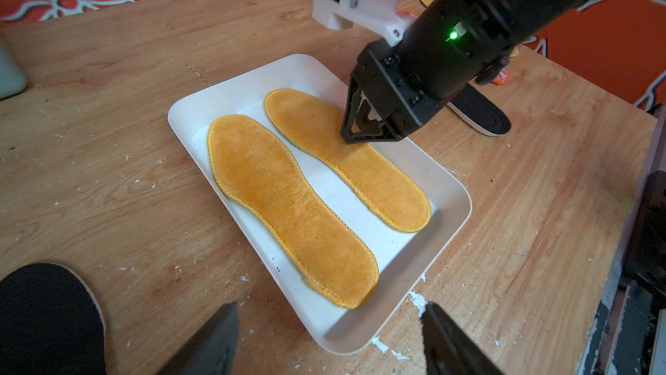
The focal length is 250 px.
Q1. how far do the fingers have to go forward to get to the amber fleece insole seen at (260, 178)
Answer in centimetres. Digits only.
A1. 15.7

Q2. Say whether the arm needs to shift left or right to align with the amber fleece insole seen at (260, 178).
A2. left

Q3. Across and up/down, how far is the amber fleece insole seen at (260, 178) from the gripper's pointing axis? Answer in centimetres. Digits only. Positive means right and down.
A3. (-6.6, 2.8)

